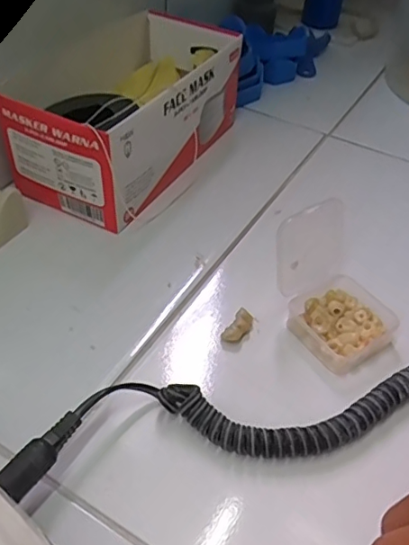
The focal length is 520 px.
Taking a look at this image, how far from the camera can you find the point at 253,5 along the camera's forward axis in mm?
615

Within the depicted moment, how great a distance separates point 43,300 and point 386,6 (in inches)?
23.93

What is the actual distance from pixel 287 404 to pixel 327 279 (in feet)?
0.301

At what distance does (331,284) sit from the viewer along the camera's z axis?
34.6cm

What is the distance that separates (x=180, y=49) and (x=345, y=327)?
0.304 m

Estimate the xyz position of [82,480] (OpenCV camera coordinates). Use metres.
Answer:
(-0.061, 0.105, 0.263)

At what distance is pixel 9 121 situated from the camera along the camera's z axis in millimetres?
366

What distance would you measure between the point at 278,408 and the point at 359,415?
44mm

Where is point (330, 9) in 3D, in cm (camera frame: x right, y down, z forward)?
(16.5, -34.5, 67.8)

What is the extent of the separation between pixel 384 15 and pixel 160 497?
680 millimetres

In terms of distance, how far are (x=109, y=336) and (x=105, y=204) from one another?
101 mm

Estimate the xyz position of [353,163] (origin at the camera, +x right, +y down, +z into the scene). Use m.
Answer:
(0.144, -0.106, 0.504)

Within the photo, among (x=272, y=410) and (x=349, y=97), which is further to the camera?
(x=349, y=97)

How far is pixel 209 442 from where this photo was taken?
0.274 meters

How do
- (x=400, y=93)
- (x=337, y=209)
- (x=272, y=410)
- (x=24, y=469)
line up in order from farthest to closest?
(x=400, y=93), (x=337, y=209), (x=272, y=410), (x=24, y=469)

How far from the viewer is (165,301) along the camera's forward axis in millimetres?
349

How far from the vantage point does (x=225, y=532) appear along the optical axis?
0.248m

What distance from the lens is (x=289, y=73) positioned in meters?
0.576

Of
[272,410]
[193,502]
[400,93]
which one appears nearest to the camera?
[193,502]

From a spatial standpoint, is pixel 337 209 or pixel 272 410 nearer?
pixel 272 410

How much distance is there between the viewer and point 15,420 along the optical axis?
0.933ft

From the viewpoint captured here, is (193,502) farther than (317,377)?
No

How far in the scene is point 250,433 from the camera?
27.0 centimetres
